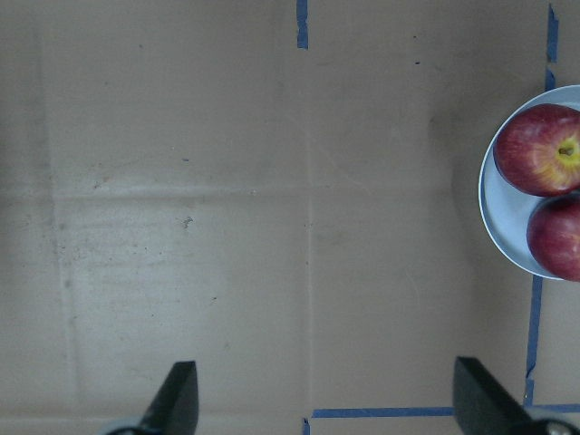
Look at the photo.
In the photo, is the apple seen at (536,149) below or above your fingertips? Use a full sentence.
In the photo, the apple seen at (536,149) is above the fingertips.
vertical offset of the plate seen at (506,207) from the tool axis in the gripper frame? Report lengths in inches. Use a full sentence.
For the arm to point straight at the plate seen at (506,207), its up/down shift in the gripper frame is 1.8 inches up.
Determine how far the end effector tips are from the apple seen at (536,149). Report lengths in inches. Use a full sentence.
The apple seen at (536,149) sits 11.1 inches from the gripper's fingertips.
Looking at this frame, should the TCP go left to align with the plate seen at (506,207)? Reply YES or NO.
NO
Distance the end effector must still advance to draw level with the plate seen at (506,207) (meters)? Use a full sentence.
In the gripper's forward direction, the gap from the tips to the plate seen at (506,207) measures 0.250 meters.
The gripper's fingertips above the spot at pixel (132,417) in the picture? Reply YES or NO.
YES.
